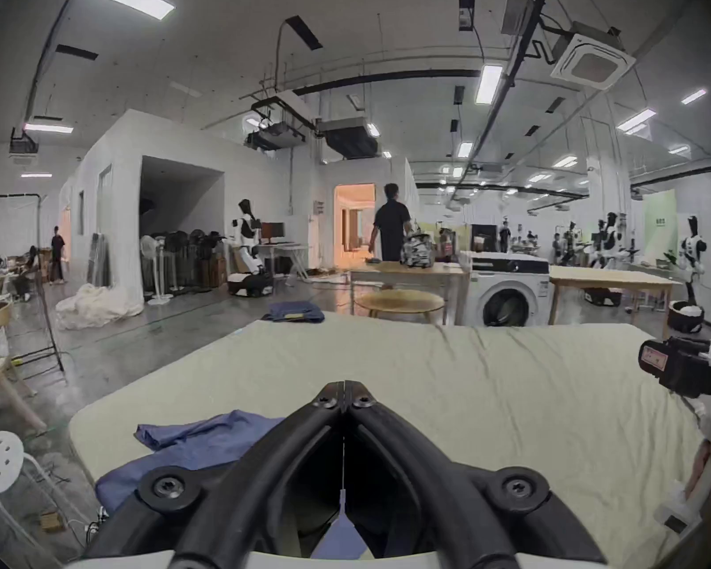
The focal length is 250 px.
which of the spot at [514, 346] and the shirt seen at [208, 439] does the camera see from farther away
The spot at [514, 346]
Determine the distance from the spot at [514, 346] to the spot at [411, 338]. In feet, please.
1.3 ft
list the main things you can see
gripper, covered table, blue fabric, washing machine, people, robots, fans
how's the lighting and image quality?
Evenly lit by ceiling lights, with wide-angle distortion and slightly soft detail in the background.
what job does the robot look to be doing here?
Looks like handling or folding blue cloth items on a covered table.
